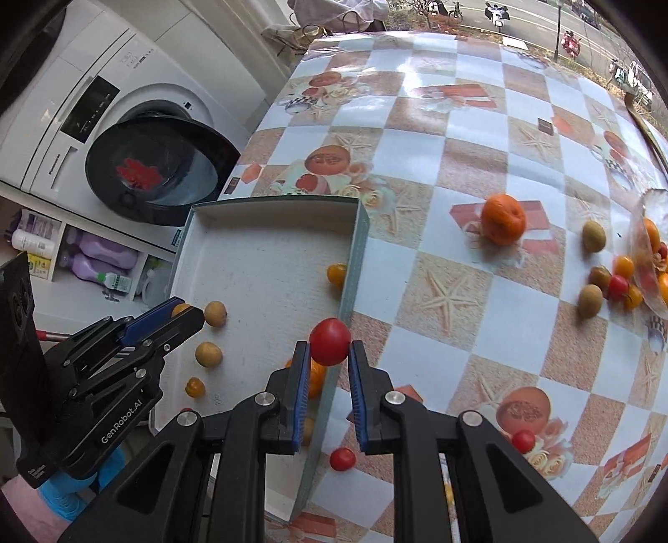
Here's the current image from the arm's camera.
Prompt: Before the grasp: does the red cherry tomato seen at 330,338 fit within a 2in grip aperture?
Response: Yes

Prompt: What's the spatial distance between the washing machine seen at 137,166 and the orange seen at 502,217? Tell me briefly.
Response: From the washing machine seen at 137,166 to the orange seen at 502,217 it is 27.0in.

